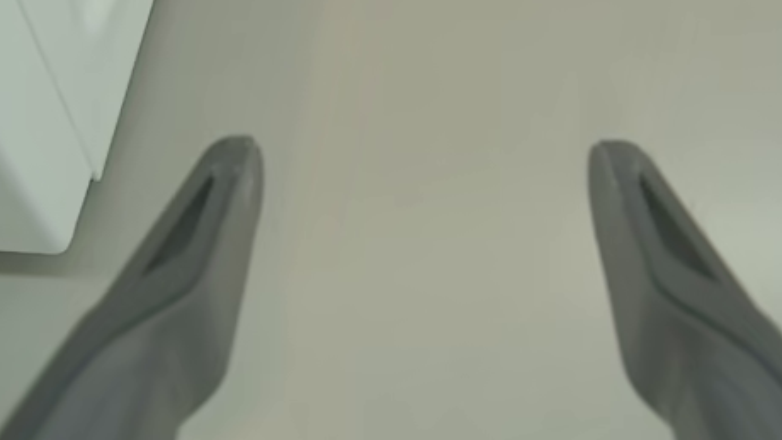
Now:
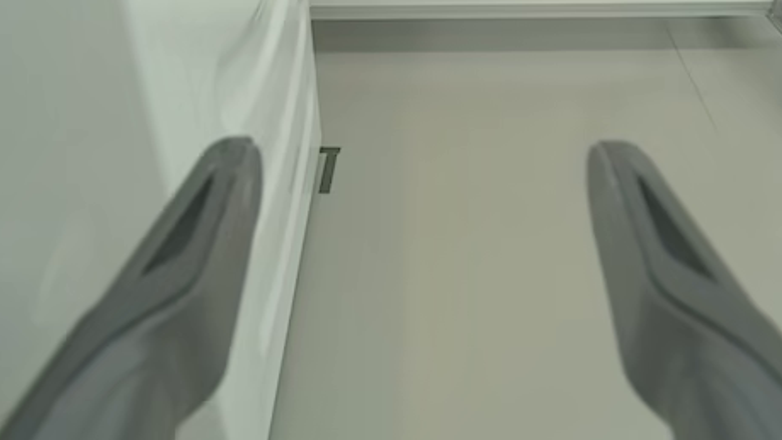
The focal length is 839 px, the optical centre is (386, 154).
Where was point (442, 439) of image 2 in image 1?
[350, 165]
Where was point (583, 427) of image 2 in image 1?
[541, 162]
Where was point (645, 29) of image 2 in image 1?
out of view
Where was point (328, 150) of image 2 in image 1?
out of view
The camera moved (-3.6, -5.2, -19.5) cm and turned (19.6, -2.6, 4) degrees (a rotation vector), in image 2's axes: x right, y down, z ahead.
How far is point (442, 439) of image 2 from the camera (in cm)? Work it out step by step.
In image 1: (350, 165)
Lens distortion: small
With the camera's turn undone = (350, 165) rotated by (-19.6, 2.6, -4) degrees = (399, 466)
Parallax in x = 399 - 442 = -43 px
Pixels from centre = 399 - 386 = 13 px
Depth = (focal length * move right - pixels from centre * move ahead) / parallax = (839 * (-3.6) - 13 * (-19.5)) / (-43) = (-3020.4 - (-253.5)) / (-43) = -2766.9 / (-43) = 64.3 cm
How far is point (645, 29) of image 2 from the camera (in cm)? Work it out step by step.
In image 1: out of view, so can't triangulate
Depth by eye ≈ 122.4 cm
